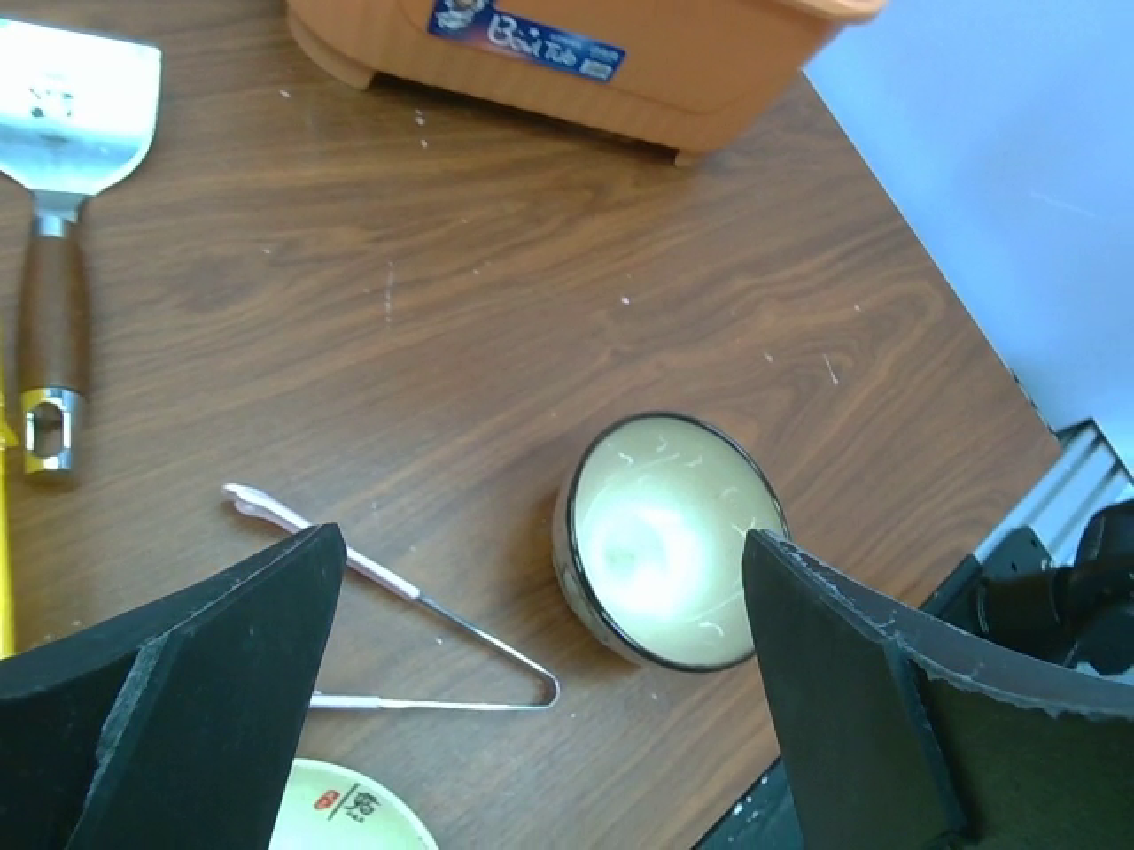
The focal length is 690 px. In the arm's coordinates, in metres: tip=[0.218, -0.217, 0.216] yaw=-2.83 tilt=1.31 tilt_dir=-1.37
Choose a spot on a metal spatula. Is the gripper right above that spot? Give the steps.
Metal spatula: at (77, 89)
Going straight down, the gripper lands at: (376, 660)
Offset right in the image: about -0.181 m
Offset up in the image: about 0.253 m
Image right, in the arm's axes = (cos(yaw), sin(yaw)) = (cos(-2.83), sin(-2.83)) = (-0.952, -0.307)
Image up, in the arm's axes = (-sin(yaw), cos(yaw)) = (0.307, -0.952)
Move = offset right * image right + offset up * image up = -0.181 * (-0.952, -0.307) + 0.253 * (0.307, -0.952) = (0.250, -0.185) m
Target = tip + move = (0.218, -0.217) + (0.250, -0.185) = (0.468, -0.402) m
Length of the move = sqrt(0.250^2 + (-0.185)^2) = 0.311 m
Lined up (within 0.02 m)? 0.311 >= 0.02, so no
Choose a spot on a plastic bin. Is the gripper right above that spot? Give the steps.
Plastic bin: at (679, 75)
Going straight down, the gripper lands at: (376, 660)
Offset right in the image: about 0.131 m
Offset up in the image: about 0.359 m
Image right, in the arm's axes = (cos(yaw), sin(yaw)) = (cos(-2.83), sin(-2.83)) = (-0.952, -0.307)
Image up, in the arm's axes = (-sin(yaw), cos(yaw)) = (0.307, -0.952)
Move = offset right * image right + offset up * image up = 0.131 * (-0.952, -0.307) + 0.359 * (0.307, -0.952) = (-0.014, -0.382) m
Target = tip + move = (0.218, -0.217) + (-0.014, -0.382) = (0.204, -0.599) m
Length of the move = sqrt((-0.014)^2 + (-0.382)^2) = 0.382 m
Lined up (within 0.02 m)? 0.382 >= 0.02, so no
